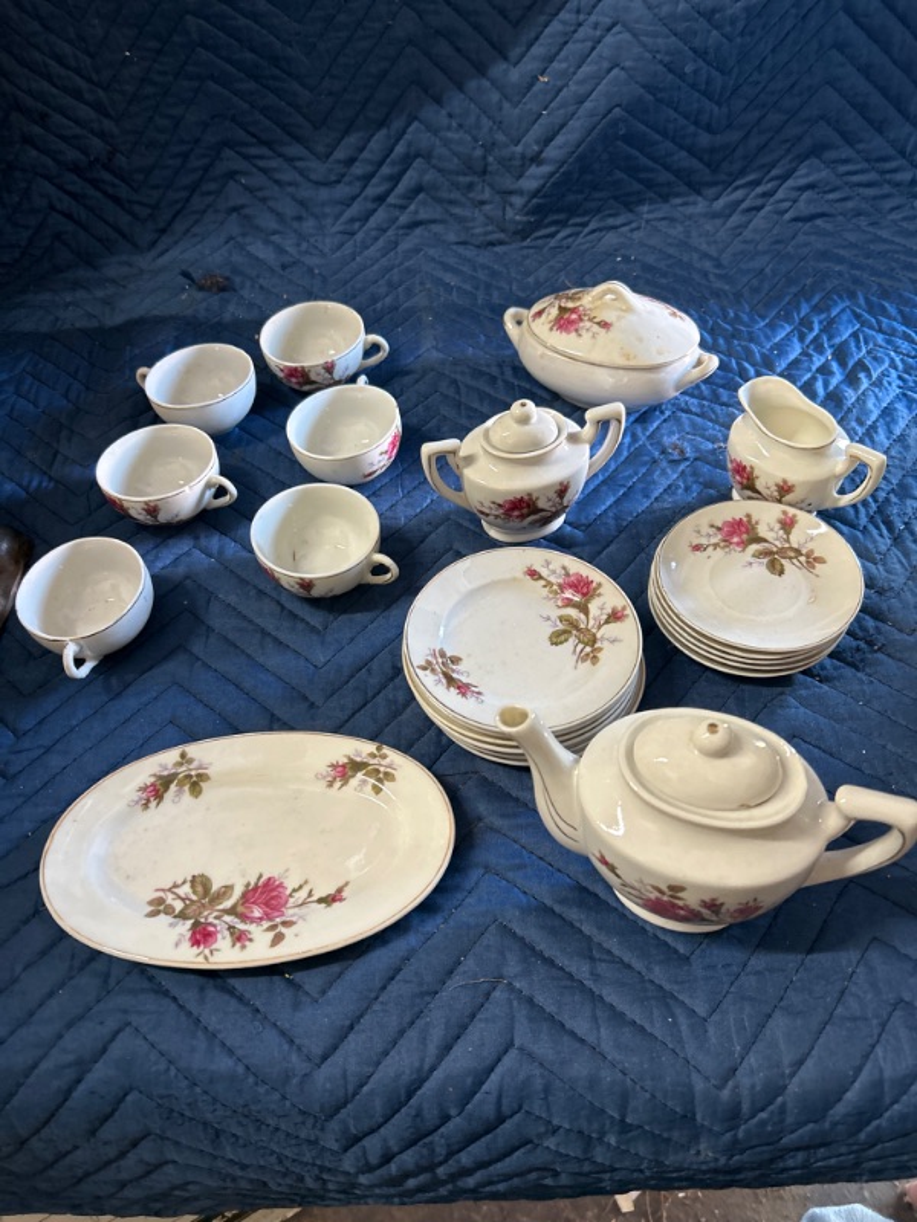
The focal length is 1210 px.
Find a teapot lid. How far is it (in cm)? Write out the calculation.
Location: (714, 769)
Edge pixels: (622, 744), (804, 792)
Size in the image = sqrt((804 - 622)**2 + (792 - 744)**2) = 188 px
Actual size ~ 6.5 cm
Depth = focal length * actual size / size in the image = 1210 * 6.5 / 188 = 41.8 cm
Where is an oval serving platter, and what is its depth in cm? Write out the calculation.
Location: (246, 851)
Edge pixels: (42, 882), (451, 821)
Size in the image = sqrt((451 - 42)**2 + (882 - 821)**2) = 414 px
Actual size ~ 17.4 cm
Depth = focal length * actual size / size in the image = 1210 * 17.4 / 414 = 50.9 cm
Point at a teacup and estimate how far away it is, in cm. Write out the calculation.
Location: (320, 541)
Edge pixels: (252, 523), (395, 562)
Size in the image = sqrt((395 - 252)**2 + (562 - 523)**2) = 148 px
Actual size ~ 7.5 cm
Depth = focal length * actual size / size in the image = 1210 * 7.5 / 148 = 61.3 cm
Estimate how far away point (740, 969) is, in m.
0.476
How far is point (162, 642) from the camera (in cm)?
59.5
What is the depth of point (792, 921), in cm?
48.7
